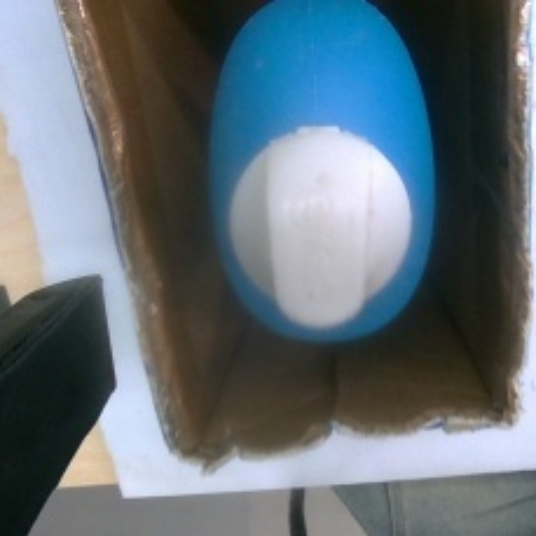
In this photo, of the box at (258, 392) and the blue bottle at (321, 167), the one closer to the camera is the blue bottle.
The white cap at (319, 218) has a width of 3.1 centimetres.
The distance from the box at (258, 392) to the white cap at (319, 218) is 9.8 centimetres.
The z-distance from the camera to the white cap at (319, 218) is 8.5 centimetres.
